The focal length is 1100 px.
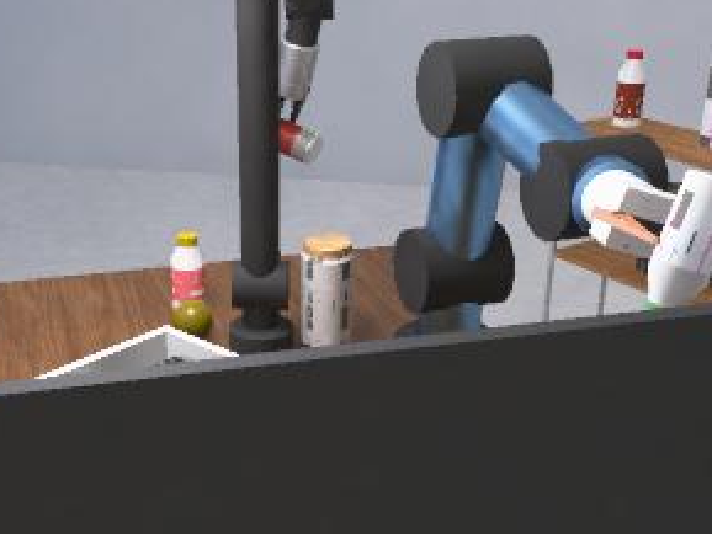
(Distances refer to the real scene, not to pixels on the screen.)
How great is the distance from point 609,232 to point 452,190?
0.980 ft

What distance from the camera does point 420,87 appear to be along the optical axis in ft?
4.279

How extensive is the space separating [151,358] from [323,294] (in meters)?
0.247

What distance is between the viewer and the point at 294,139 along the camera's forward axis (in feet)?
5.869

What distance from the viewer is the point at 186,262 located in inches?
61.26

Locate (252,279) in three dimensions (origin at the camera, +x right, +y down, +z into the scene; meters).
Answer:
(-0.134, 0.016, 1.414)

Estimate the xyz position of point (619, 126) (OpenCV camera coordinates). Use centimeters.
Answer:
(52.0, -27.7, 227.1)

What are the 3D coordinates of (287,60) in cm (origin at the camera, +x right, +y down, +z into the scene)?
(-10.8, -32.0, 172.4)

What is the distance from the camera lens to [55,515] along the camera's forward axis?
2.550 ft

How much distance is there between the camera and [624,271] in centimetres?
226.4

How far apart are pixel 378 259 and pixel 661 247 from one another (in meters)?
0.874

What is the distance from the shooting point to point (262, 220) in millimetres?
1382

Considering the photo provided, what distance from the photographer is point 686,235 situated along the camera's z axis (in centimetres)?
94.4

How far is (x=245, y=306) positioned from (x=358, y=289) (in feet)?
0.969

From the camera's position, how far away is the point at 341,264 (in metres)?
1.429

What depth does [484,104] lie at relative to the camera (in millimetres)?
1235
